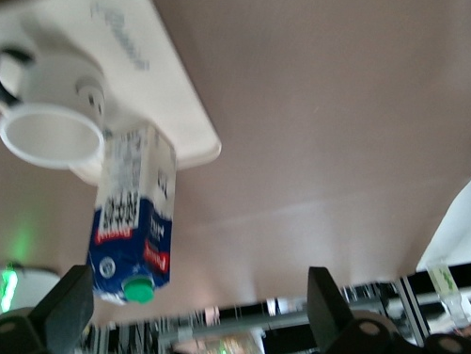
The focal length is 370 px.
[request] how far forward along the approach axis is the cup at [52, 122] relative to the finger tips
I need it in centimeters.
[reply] Looks like 21.4 centimeters.
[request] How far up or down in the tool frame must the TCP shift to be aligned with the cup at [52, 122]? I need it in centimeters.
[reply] Shift 7.0 centimeters up.
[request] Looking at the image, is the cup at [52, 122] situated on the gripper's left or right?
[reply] Left.
